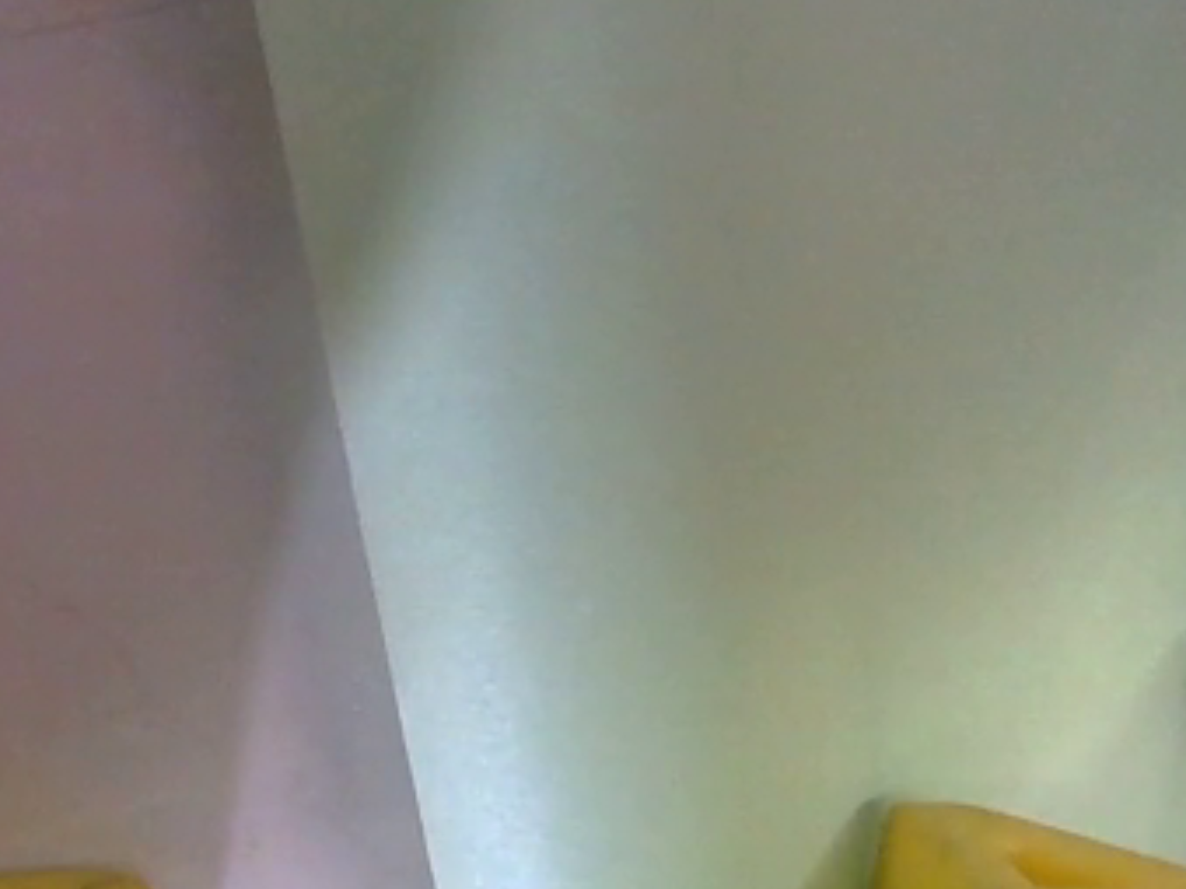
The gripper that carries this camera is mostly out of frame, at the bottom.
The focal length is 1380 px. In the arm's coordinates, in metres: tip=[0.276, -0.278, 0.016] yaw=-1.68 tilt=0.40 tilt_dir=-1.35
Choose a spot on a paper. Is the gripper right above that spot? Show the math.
Paper: at (862, 229)
Going straight down, the gripper lands at: (455, 860)
Gap right in the image ~ 0.029 m
Gap up in the image ~ 0.042 m
Image right, in the arm's axes = (cos(yaw), sin(yaw)) = (cos(-1.68), sin(-1.68)) = (-0.109, -0.994)
Image up, in the arm's axes = (-sin(yaw), cos(yaw)) = (0.994, -0.109)
Move = gap right * image right + gap up * image up = 0.029 * (-0.109, -0.994) + 0.042 * (0.994, -0.109) = (0.039, -0.033) m
Target = tip + move = (0.276, -0.278) + (0.039, -0.033) = (0.315, -0.311) m
Length of the move = sqrt(0.039**2 + (-0.033)**2) = 0.051 m
Lined up (within 0.02 m)? 0.051 >= 0.02, so no
